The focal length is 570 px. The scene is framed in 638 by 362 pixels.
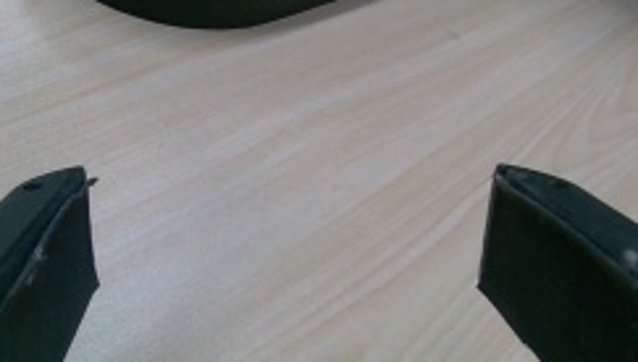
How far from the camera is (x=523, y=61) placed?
0.307 m

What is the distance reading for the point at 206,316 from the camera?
16.2cm

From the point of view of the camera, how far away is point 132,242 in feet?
0.538

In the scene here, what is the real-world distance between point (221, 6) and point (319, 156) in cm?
6.9

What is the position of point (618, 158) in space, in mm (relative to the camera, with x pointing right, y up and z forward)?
(139, 11, 292)

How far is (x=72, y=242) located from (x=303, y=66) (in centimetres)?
16.7

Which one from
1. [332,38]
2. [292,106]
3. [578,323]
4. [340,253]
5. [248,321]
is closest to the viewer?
[578,323]

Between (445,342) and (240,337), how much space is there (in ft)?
0.227

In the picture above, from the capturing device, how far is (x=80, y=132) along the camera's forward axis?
0.575 feet

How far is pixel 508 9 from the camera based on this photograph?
33.1cm

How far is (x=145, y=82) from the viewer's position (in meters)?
0.197

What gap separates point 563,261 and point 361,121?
153 millimetres

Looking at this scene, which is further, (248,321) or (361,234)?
(361,234)

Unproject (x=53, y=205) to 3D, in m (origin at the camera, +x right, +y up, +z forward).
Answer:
(-0.039, -0.004, 0.078)

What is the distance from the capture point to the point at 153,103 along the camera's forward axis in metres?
0.194

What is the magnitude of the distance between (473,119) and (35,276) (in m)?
0.223

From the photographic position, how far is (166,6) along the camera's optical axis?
20.9cm

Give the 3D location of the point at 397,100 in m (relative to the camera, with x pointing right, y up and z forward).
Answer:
(0.032, 0.034, 0.249)

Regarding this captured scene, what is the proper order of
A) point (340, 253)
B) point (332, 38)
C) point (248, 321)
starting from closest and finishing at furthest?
point (248, 321)
point (340, 253)
point (332, 38)

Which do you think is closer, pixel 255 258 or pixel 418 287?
pixel 255 258

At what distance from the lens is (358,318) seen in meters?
0.183
